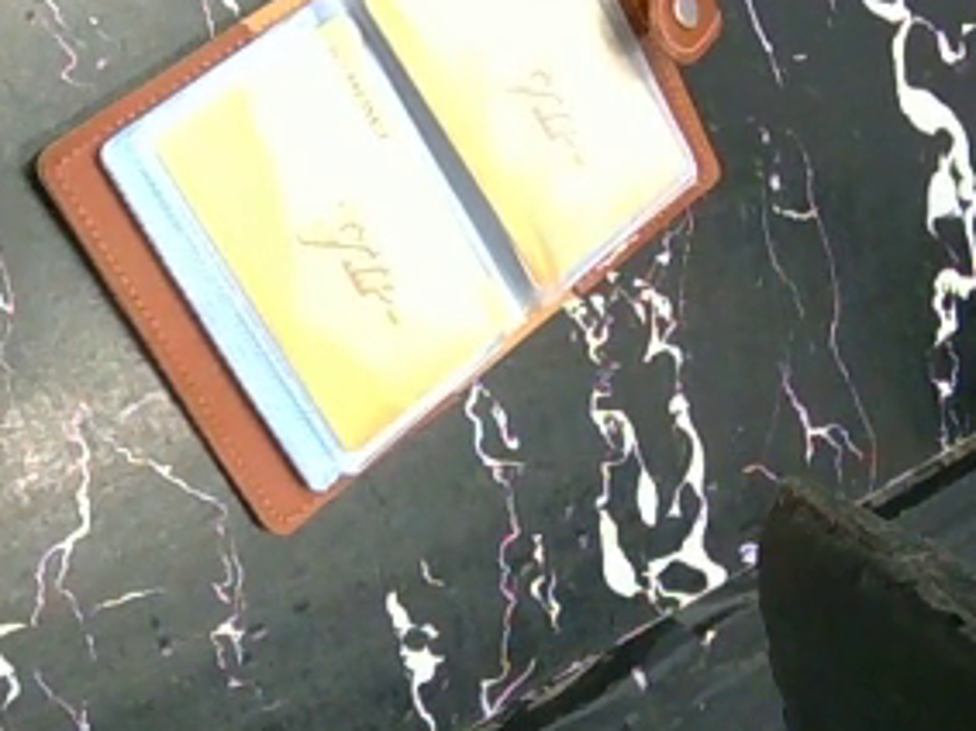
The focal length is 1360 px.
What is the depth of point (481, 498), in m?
0.344
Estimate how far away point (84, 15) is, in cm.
28.7
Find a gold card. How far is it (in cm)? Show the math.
Position in the image: (305, 174)
Edges: (237, 63), (445, 388)
Span in pixels = √((445 - 237)² + (388 - 63)²) = 386 px
Actual span ≈ 9.1 cm
Depth = focal length × actual span / span in pixels = 1360 × 9.1 / 386 = 32.1 cm
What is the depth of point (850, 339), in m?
0.401
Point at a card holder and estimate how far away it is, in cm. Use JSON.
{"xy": [212, 349], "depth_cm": 30.1}
